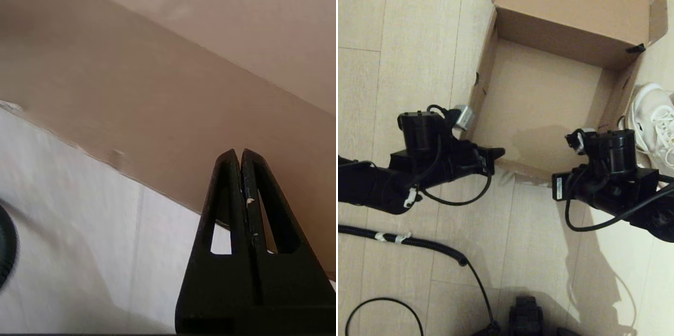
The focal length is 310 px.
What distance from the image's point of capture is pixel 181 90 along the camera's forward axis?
0.18 meters

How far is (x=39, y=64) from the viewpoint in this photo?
18.2cm

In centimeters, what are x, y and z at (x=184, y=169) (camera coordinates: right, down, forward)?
(0.8, 0.0, 15.3)

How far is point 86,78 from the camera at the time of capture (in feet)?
0.59

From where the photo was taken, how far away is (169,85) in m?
0.18

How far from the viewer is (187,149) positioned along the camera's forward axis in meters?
0.16

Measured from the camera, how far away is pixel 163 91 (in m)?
0.18

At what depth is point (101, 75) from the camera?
18.2cm

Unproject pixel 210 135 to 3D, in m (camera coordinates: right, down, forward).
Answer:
(0.023, -0.018, 0.166)

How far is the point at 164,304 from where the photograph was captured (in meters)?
0.33

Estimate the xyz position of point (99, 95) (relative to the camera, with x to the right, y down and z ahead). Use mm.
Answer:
(-36, -39, 174)

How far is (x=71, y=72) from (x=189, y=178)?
0.303 ft

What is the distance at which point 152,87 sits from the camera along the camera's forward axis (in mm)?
181
